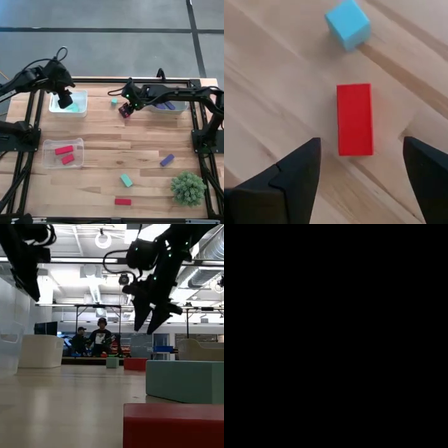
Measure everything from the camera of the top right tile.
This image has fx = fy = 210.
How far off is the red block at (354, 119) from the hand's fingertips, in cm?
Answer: 6.5cm
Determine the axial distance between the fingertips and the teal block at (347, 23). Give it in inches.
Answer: 3.9in
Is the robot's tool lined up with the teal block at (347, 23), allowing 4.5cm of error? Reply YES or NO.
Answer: NO
